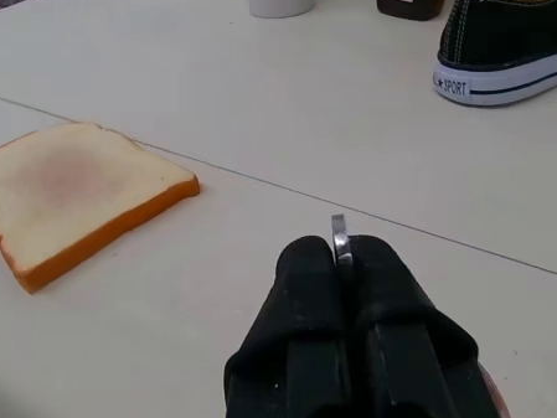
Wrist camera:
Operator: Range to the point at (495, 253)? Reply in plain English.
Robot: About 25.0 centimeters.
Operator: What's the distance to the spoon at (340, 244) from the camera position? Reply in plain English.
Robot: Looks like 8.8 centimeters.
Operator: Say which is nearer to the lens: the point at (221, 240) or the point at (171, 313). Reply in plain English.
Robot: The point at (171, 313) is nearer.
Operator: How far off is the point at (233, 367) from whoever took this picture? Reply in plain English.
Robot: Approximately 6.6 centimeters.
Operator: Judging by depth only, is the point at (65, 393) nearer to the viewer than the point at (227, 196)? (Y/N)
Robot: Y
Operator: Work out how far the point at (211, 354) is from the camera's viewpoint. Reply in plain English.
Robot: It's roughly 21.7 centimeters from the lens.
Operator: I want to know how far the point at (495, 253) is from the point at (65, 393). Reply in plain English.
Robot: About 21.4 centimeters, straight-line.
